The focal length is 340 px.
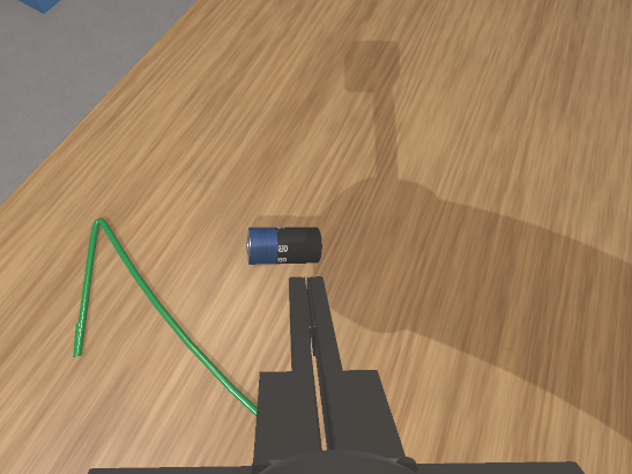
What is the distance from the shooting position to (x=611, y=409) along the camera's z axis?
0.946 ft

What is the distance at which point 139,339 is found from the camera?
21.5 centimetres

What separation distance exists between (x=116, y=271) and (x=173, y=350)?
67 mm

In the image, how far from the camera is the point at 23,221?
0.215 meters

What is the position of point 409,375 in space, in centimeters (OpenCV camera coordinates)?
(6.4, 9.6, 25.6)

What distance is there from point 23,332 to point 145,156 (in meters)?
0.141

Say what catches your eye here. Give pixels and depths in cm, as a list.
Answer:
- battery (283, 245): 23.2 cm

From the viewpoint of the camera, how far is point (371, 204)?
0.288 meters

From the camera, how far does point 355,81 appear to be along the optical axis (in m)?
0.323

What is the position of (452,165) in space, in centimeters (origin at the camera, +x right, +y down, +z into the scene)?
(12.2, -6.5, 32.0)

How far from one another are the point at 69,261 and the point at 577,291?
0.393m

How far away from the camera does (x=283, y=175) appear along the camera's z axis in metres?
0.275

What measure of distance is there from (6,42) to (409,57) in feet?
5.321

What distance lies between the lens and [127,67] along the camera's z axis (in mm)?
1253

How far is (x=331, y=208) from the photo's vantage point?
0.910 ft
